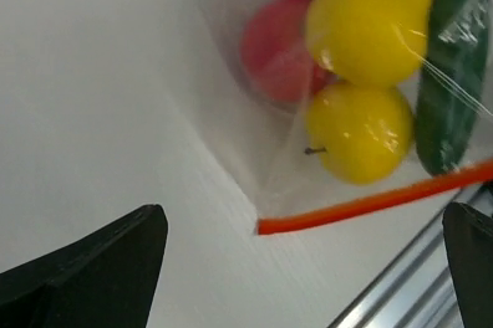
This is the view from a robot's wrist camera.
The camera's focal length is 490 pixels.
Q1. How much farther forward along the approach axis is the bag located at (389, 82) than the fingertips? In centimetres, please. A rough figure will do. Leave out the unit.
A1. 16

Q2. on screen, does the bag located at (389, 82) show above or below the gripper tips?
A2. above

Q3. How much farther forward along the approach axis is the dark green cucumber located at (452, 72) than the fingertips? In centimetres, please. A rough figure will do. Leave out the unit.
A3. 16

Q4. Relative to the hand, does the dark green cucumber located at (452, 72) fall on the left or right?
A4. right

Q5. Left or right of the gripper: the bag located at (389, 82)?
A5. right

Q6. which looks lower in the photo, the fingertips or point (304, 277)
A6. point (304, 277)

